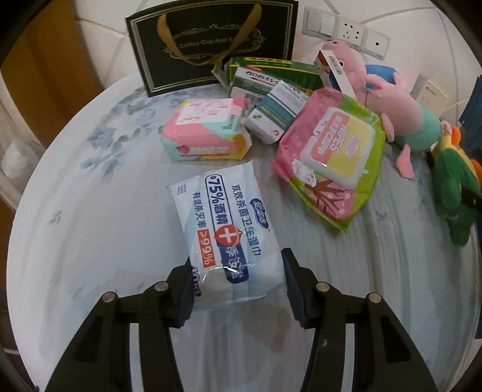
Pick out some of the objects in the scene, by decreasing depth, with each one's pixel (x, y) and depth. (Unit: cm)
- green yellow box: [305, 76]; 22.8 cm
- white orange small box: [332, 74]; 19.0 cm
- pink green wipes pack: [206, 128]; 16.5 cm
- pink green wipes pack: [331, 155]; 16.1 cm

